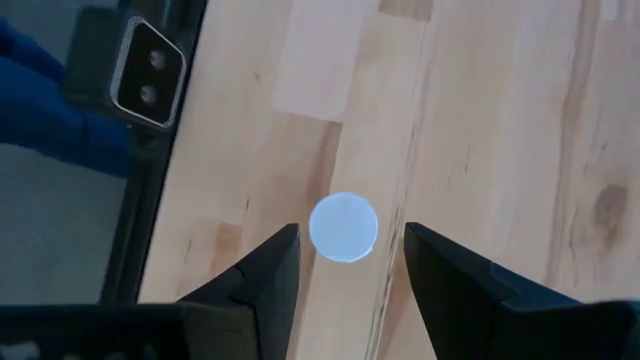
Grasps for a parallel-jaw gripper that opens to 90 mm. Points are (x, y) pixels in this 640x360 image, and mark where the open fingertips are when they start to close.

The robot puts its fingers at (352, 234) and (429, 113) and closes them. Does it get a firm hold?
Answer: No

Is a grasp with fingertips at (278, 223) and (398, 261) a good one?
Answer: Yes

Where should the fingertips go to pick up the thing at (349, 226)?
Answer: [[293, 230], [394, 215]]

